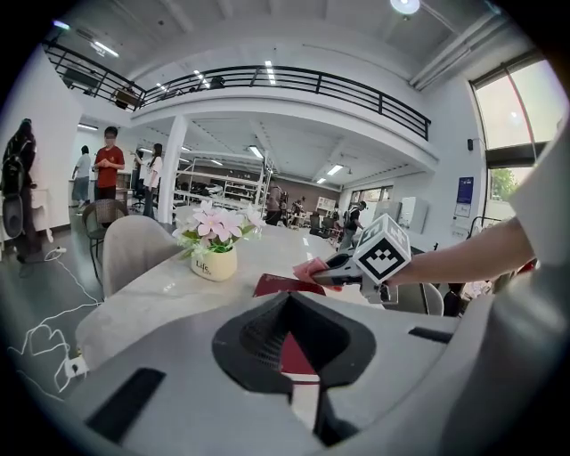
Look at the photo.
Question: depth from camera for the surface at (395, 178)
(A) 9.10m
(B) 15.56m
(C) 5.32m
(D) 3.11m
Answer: (D) 3.11m

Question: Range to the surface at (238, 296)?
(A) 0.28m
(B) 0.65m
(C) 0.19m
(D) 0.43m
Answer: (A) 0.28m

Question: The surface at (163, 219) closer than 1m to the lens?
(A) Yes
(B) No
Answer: (B) No

